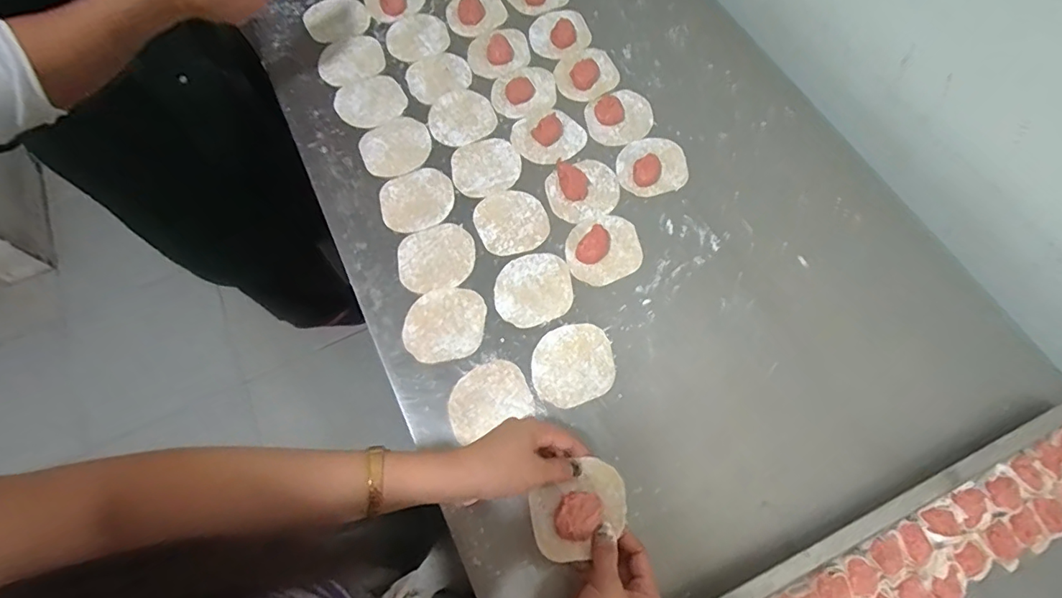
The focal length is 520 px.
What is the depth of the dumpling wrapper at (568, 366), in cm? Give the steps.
Opposite edges: (530, 366), (616, 366)
True size ≈ 8.7 cm
Size in the image = 616 - 530 = 86 px
Distance from the camera = focal length × true size / size in the image = 520 × 8.7 / 86 = 52.6 cm
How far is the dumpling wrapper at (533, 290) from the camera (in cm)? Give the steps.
Opposite edges: (493, 290), (573, 290)
True size ≈ 8.7 cm
Size in the image = 573 - 493 = 80 px
Distance from the camera = focal length × true size / size in the image = 520 × 8.7 / 80 = 56.5 cm
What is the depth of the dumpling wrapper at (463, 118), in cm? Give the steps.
Opposite edges: (427, 121), (498, 121)
True size ≈ 9.0 cm
Size in the image = 498 - 427 = 71 px
Distance from the camera = focal length × true size / size in the image = 520 × 9.0 / 71 = 65.9 cm
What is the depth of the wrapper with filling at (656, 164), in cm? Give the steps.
Opposite edges: (614, 167), (687, 167)
True size ≈ 8.7 cm
Size in the image = 687 - 614 = 73 px
Distance from the camera = focal length × true size / size in the image = 520 × 8.7 / 73 = 62.0 cm
